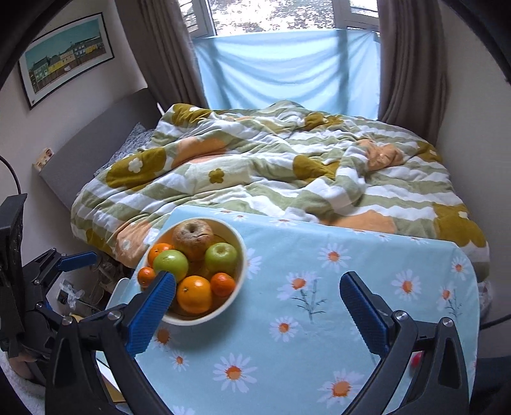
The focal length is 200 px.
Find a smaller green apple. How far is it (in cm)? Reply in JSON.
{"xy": [220, 257], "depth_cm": 27.9}
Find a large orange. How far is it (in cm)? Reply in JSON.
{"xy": [194, 296], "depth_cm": 24.4}
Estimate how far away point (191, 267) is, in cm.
32.7
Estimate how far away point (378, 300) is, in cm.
7.7
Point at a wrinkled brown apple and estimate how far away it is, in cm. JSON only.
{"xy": [192, 237], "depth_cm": 29.3}
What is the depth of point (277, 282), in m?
0.293
